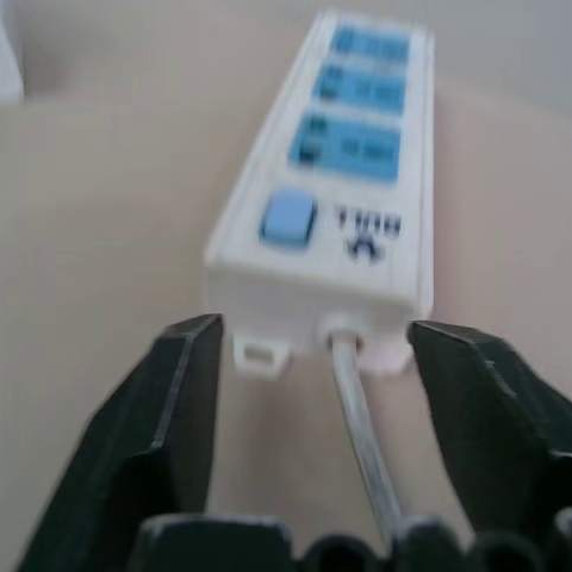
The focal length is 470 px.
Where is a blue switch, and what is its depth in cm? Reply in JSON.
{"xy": [287, 219], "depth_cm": 12.8}
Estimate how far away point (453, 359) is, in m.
0.09
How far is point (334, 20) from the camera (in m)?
0.22
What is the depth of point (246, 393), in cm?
14.1
